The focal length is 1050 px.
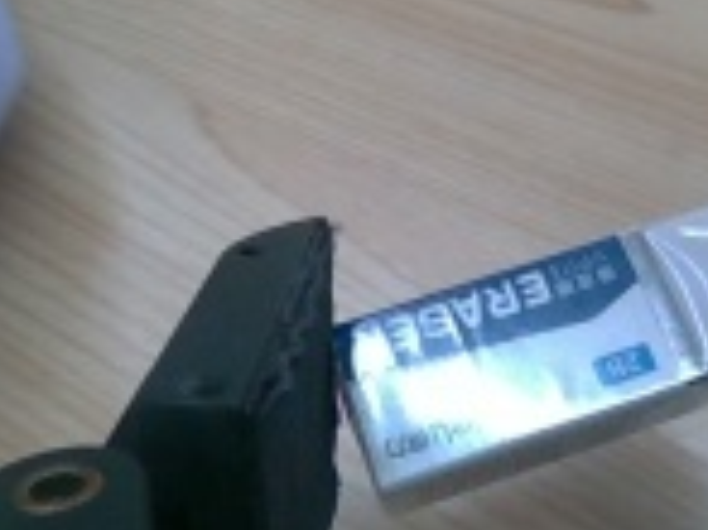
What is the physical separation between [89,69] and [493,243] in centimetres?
7.5

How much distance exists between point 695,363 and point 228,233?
3.39 inches

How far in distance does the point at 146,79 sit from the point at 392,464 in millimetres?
104

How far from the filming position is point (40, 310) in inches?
6.26

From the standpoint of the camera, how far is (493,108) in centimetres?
16.4

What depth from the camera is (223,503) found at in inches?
2.91

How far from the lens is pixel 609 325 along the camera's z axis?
0.304 ft

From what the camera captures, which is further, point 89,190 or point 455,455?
point 89,190

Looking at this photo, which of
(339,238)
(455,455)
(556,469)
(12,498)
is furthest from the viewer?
(339,238)

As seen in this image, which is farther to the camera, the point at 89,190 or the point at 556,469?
the point at 89,190

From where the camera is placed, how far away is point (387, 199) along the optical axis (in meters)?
0.159

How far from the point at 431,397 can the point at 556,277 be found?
0.016m

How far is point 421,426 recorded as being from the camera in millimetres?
92

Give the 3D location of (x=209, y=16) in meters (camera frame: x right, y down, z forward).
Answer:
(-0.024, -0.042, 0.180)

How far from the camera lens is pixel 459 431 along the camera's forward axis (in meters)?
0.091

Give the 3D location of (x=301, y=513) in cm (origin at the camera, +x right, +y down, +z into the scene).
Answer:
(-0.4, 1.9, 8.3)

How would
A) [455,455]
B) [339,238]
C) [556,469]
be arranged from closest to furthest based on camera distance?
[455,455], [556,469], [339,238]

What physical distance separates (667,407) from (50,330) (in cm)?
9.8

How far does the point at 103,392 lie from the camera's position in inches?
5.97

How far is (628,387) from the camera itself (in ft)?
0.297

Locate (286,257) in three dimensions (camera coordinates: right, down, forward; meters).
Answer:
(-0.006, -0.001, 0.094)
